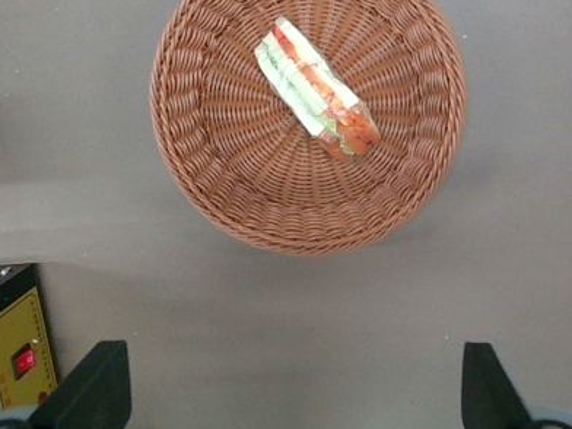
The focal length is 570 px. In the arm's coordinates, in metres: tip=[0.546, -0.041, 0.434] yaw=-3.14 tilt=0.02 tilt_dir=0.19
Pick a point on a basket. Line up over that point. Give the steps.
Basket: at (237, 148)
Going straight down, the gripper lands at: (335, 151)
Gap right in the image ≈ -0.099 m
Gap up in the image ≈ 0.005 m
Image right, in the arm's axes = (cos(yaw), sin(yaw)) = (cos(-3.14), sin(-3.14)) = (-1.000, -0.002)
Image up, in the arm's axes = (-sin(yaw), cos(yaw)) = (0.002, -1.000)
Move = gap right * image right + gap up * image up = -0.099 * (-1.000, -0.002) + 0.005 * (0.002, -1.000) = (0.099, -0.005) m
Target = tip + move = (0.546, -0.041) + (0.099, -0.005) = (0.645, -0.046) m
Distance to move = sqrt(0.099^2 + (-0.005)^2) = 0.099 m
Lined up to begin with (within 0.02 m)? 0.099 >= 0.02, so no
